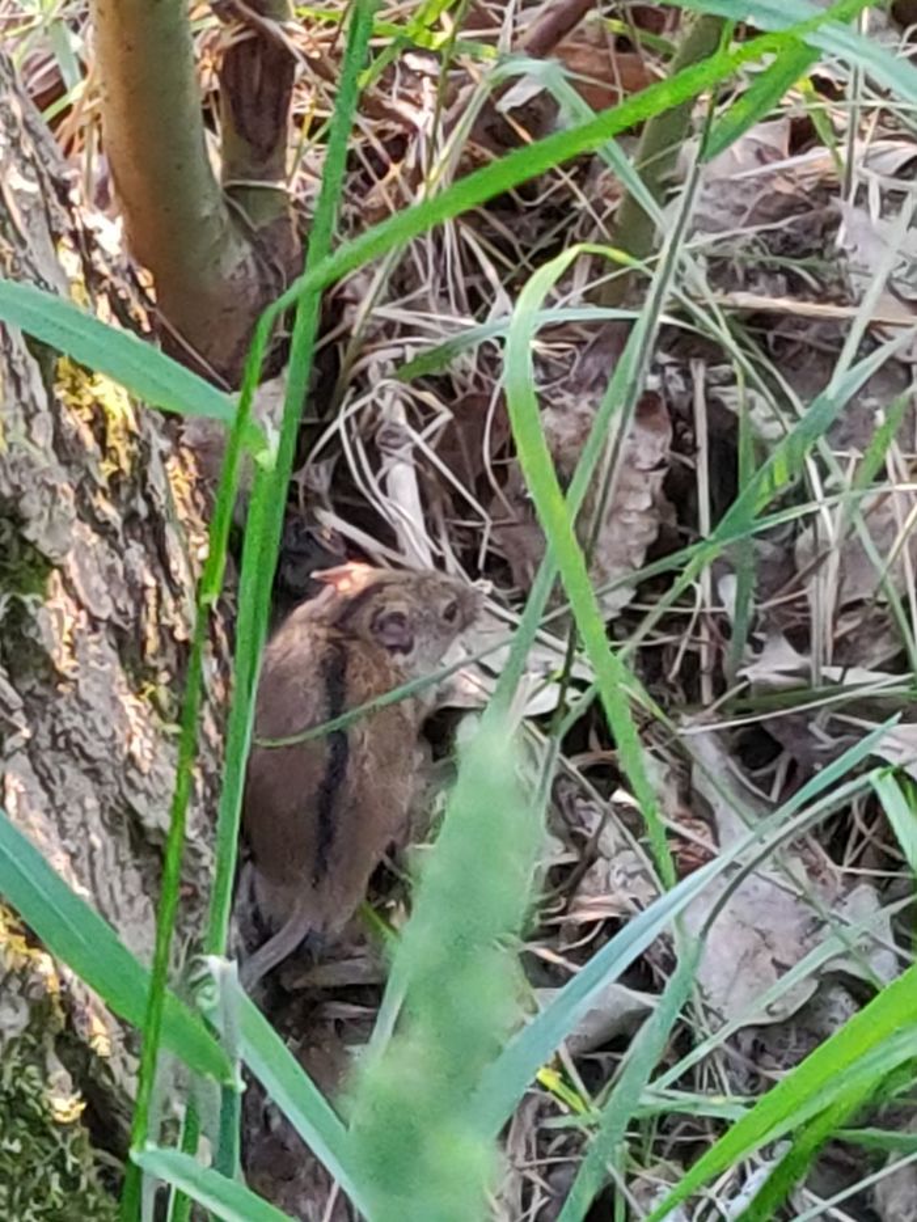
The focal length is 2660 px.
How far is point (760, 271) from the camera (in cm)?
67.7
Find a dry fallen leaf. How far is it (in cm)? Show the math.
Location: (620, 508)
Edge pixels: (528, 587), (659, 396)
Size in the image = √((659 - 528)² + (587 - 396)²) = 232 px
True size ≈ 5.6 cm
Distance = focal length × true size / size in the image = 2660 × 5.6 / 232 = 64.2 cm
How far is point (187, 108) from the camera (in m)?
0.586
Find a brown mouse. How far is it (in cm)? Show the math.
Location: (347, 765)
Edge pixels: (249, 985), (391, 573)
Size in the image = √((391 - 249)² + (985 - 573)²) = 436 px
True size ≈ 9.3 cm
Distance = focal length × true size / size in the image = 2660 × 9.3 / 436 = 56.7 cm
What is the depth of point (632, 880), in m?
0.581
